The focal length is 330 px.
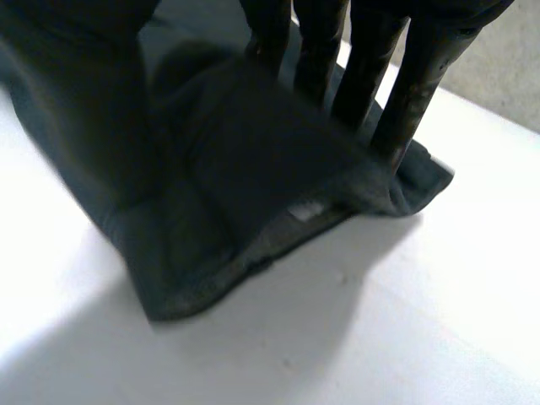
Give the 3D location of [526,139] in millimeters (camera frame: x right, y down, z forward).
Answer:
(398, -92, 504)

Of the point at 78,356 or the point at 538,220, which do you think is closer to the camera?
the point at 78,356

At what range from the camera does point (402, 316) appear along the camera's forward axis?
0.892ft

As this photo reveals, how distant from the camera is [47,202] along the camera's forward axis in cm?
28.6

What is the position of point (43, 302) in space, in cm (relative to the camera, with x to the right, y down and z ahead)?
(-16.1, 7.4, 23.8)

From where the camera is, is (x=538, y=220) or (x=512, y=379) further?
(x=538, y=220)

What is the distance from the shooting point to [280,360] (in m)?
0.23

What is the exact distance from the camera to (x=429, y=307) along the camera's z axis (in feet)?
0.92

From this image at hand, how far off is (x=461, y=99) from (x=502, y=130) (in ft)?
0.27

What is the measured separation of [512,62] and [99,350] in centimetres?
64.8

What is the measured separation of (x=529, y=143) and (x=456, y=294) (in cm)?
34.6

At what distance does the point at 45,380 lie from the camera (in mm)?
209

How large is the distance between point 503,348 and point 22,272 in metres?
0.38

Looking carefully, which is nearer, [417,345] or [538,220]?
[417,345]

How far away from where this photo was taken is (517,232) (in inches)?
14.17

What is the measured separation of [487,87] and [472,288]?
0.39 m

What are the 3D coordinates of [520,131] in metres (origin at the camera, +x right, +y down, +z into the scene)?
(0.399, -0.108, 0.519)

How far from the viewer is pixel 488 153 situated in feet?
1.47

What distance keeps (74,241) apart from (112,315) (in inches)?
2.87

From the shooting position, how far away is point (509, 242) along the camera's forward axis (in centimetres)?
34.8

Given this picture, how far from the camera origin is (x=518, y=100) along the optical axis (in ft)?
1.72
